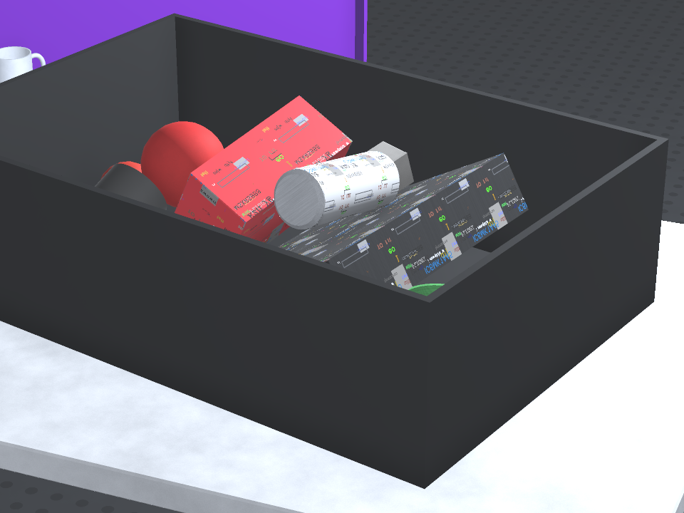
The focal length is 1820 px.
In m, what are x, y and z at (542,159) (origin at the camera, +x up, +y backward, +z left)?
(0.094, -1.768, -0.194)

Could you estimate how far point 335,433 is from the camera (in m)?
1.508

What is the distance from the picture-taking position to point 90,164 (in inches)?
76.39

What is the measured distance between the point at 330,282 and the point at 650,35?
303.8 centimetres

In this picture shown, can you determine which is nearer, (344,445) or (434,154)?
(344,445)

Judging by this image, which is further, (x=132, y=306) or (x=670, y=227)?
(x=670, y=227)

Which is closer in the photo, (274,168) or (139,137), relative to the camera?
(274,168)

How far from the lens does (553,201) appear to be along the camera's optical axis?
70.03 inches

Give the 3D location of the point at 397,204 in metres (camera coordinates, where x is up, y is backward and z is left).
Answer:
(0.048, -1.659, -0.050)

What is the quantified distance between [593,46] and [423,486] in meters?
2.933

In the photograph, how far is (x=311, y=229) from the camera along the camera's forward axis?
1.762 metres

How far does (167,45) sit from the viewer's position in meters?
1.993

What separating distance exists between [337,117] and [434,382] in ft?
1.753

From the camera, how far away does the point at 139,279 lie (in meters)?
1.584

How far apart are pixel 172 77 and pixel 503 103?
0.424 m

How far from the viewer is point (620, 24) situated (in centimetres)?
441.6

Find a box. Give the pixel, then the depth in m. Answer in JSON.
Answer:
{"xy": [257, 170], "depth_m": 1.643}

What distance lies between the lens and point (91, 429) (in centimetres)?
155.4
